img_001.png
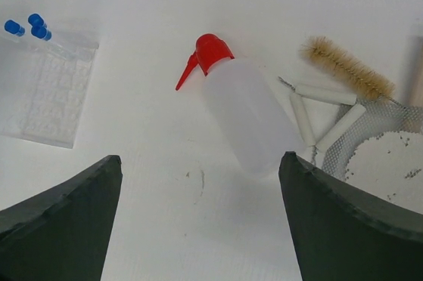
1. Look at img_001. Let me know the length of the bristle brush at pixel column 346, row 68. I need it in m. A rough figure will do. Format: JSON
{"estimate_m": 0.09}
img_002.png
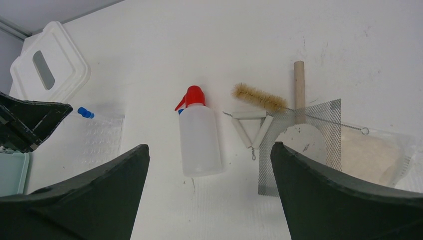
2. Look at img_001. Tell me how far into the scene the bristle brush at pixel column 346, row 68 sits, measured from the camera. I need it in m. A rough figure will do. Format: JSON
{"estimate_m": 0.30}
